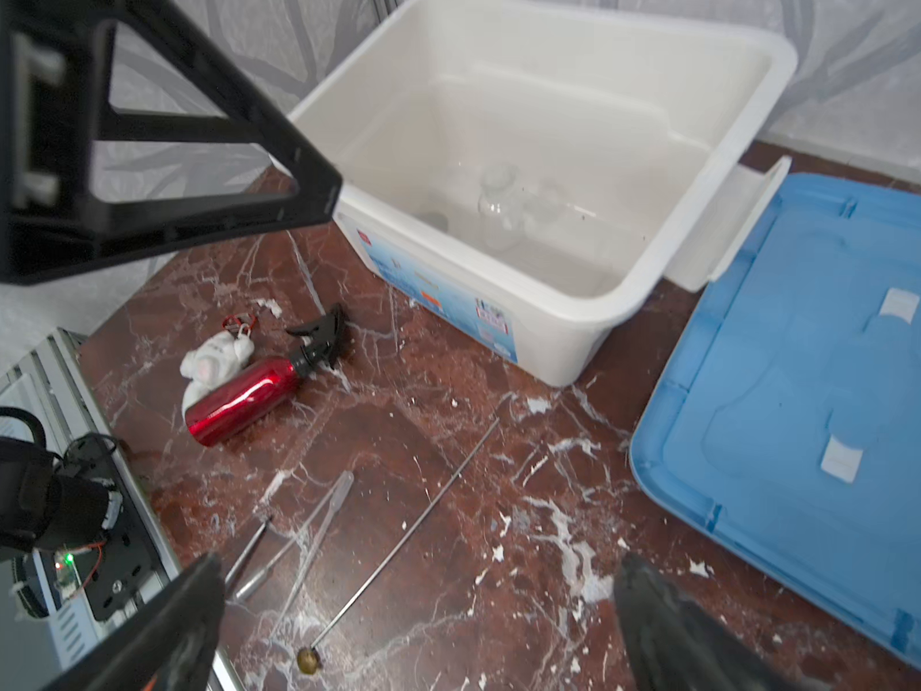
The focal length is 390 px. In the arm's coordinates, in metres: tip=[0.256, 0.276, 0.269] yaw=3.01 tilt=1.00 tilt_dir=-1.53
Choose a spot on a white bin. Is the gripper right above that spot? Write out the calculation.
White bin: at (621, 104)
Going straight down, the gripper lands at: (495, 575)
Gap right in the picture: about 0.154 m
Gap up in the picture: about 0.326 m
Picture right, in the arm's axes = (cos(yaw), sin(yaw)) = (cos(3.01), sin(3.01)) = (-0.991, 0.131)
Picture up, in the arm's axes = (-sin(yaw), cos(yaw)) = (-0.131, -0.991)
Move = gap right * picture right + gap up * picture up = 0.154 * (-0.991, 0.131) + 0.326 * (-0.131, -0.991) = (-0.195, -0.303) m
New position = tip + move = (0.256, 0.276) + (-0.195, -0.303) = (0.061, -0.027) m
Length of the move = sqrt((-0.195)^2 + (-0.303)^2) = 0.360 m
Lined up (within 0.02 m)? 0.360 >= 0.02, so no
